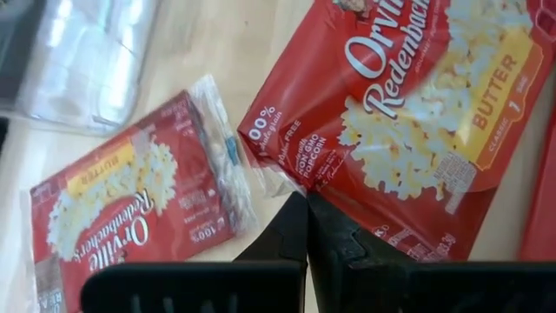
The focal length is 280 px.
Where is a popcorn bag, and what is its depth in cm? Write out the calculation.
Pixel: (387, 116)
Edge pixels: (288, 44), (516, 144)
Apparent size = sqrt((516 - 288)**2 + (144 - 44)**2) = 249 px
True size ~ 9.8 cm
Depth = focal length * true size / apparent size = 280 * 9.8 / 249 = 11.0 cm
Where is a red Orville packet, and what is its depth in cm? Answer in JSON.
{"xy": [539, 236], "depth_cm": 11.3}
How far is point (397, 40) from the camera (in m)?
0.106
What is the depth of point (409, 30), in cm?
10.7
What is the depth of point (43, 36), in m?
0.269
